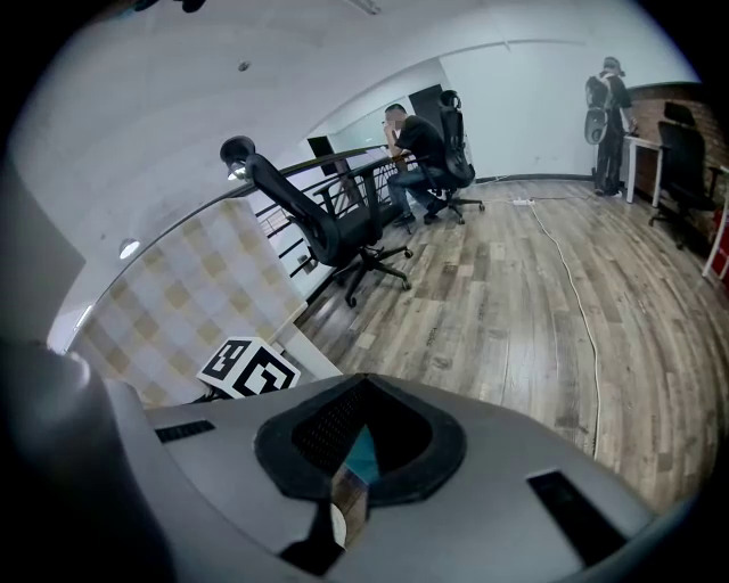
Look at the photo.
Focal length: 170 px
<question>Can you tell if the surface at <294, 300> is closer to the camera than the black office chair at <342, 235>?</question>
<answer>Yes</answer>
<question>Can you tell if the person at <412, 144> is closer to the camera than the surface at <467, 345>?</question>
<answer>No</answer>
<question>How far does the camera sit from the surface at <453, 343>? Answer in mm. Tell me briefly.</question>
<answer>The z-distance from the camera to the surface at <453, 343> is 688 mm.</answer>
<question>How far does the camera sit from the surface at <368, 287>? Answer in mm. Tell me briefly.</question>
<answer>The range from the camera to the surface at <368, 287> is 1257 mm.</answer>
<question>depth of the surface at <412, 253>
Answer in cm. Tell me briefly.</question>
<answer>The surface at <412, 253> has a depth from the camera of 135.4 cm.</answer>
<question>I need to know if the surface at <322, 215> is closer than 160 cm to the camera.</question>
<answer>Yes</answer>
